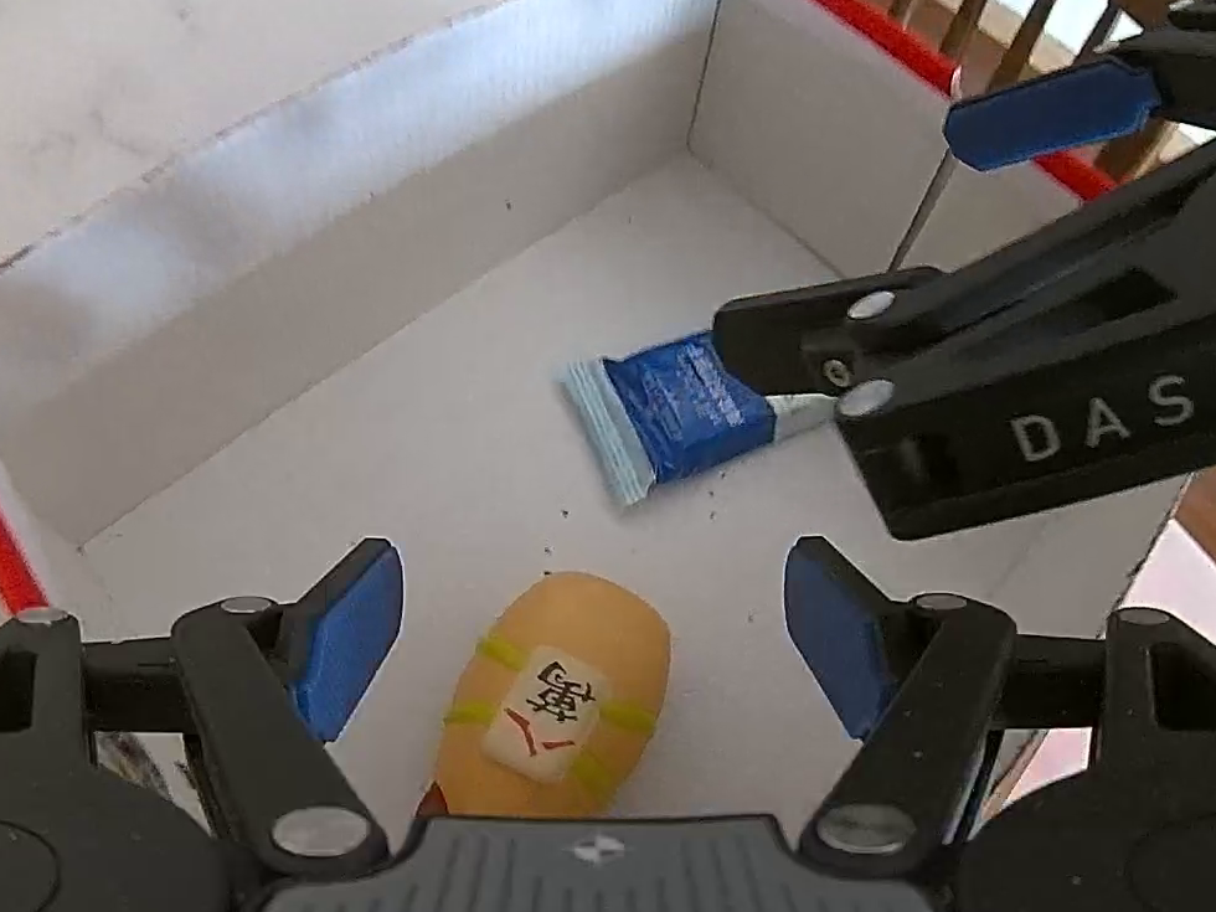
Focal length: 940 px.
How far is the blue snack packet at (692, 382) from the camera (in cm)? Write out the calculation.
Actual size ≈ 4.2 cm
Edge pixels: (675, 341), (726, 460)
Apparent size = √((726 - 675)² + (460 - 341)²) = 129 px
Depth = focal length · actual size / apparent size = 940 · 4.2 / 129 = 30.6 cm
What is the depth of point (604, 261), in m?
0.331
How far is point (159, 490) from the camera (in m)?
0.259
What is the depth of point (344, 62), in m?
0.387
